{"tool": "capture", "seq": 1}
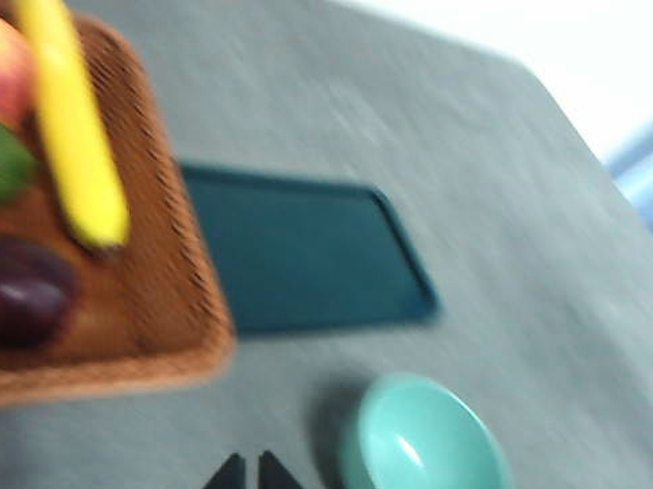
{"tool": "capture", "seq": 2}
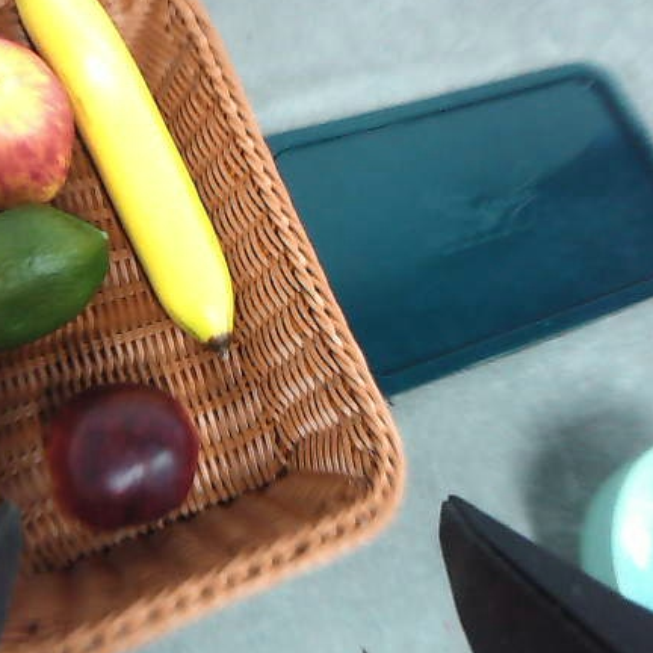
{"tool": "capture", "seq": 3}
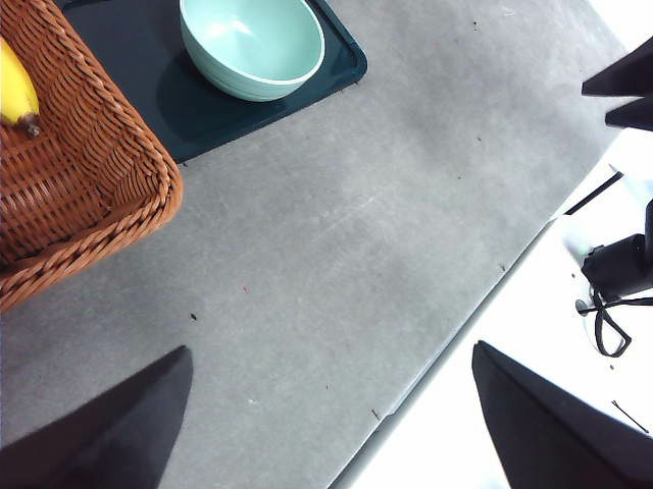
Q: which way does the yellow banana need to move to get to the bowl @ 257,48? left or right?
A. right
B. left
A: A.
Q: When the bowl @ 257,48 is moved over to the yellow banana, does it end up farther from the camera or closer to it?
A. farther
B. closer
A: B.
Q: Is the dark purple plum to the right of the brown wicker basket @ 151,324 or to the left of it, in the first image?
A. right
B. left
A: B.
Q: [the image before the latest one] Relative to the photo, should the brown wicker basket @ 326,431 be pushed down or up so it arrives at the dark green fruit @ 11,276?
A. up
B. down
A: A.
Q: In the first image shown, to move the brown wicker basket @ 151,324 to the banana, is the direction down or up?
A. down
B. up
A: B.
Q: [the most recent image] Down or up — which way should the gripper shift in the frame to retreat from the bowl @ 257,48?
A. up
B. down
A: B.
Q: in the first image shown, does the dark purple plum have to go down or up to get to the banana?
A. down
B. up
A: B.
